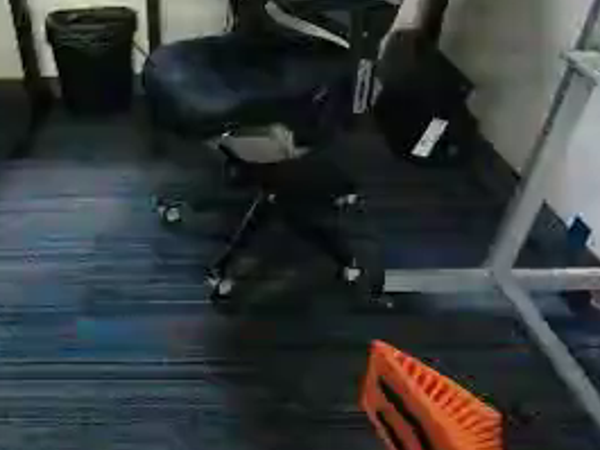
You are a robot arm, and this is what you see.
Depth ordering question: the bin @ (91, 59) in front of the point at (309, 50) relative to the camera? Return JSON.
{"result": false}

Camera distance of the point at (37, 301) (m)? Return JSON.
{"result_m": 1.301}

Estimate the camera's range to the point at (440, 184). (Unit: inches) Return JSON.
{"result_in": 78.6}

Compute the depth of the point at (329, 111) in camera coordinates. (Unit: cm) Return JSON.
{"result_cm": 125.3}

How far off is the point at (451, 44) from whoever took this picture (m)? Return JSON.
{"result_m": 2.345}

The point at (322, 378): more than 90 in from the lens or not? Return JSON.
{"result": false}

